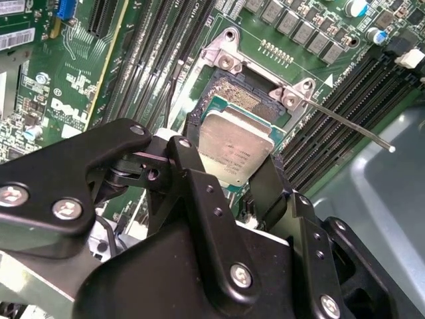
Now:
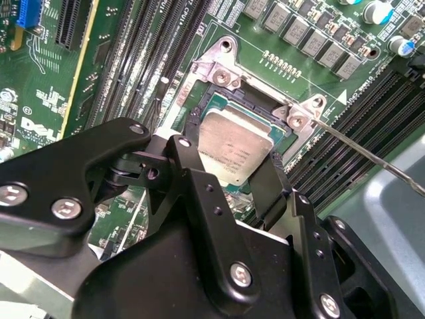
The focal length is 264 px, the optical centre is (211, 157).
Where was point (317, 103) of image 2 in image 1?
[307, 86]
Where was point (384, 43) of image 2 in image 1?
[363, 33]
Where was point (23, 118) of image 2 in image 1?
[53, 99]
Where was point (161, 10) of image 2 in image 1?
[176, 5]
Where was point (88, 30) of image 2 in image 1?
[120, 19]
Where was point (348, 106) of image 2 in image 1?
[334, 89]
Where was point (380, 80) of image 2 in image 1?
[360, 65]
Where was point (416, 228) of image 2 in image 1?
[391, 192]
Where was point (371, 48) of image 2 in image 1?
[352, 38]
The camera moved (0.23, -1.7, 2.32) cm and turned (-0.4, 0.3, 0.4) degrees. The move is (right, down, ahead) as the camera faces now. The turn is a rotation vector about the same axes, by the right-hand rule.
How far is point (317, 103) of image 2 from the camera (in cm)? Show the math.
Match in image 1: (307, 86)
Lens distortion: small
Corrected for the turn = (307, 86) rotated by (0.4, -0.3, -0.4) degrees = (305, 83)
Disparity in y = 83 − 103 = -20 px
Pixels from centre = 83 − 157 = -74 px
Depth = (focal length × move down − pixels from centre × move ahead) ÷ disparity = (264 × (-1.7) − (-74) × 2.32) ÷ (-20) = (-448.8 − (-171.68)) ÷ (-20) = -277.12 ÷ (-20) = 13.9 cm
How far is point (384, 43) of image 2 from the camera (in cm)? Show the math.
Match in image 1: (363, 33)
Lens distortion: small
Corrected for the turn = (363, 33) rotated by (0.4, -0.3, -0.4) degrees = (361, 30)
Disparity in x = 361 − 384 = -23 px
Pixels from centre = 361 − 211 = 150 px
Depth = (focal length × move right − pixels from centre × move ahead) ÷ disparity = (264 × 0.23 − 150 × 2.32) ÷ (-23) = (60.72 − 348) ÷ (-23) = -287.28 ÷ (-23) = 12.5 cm
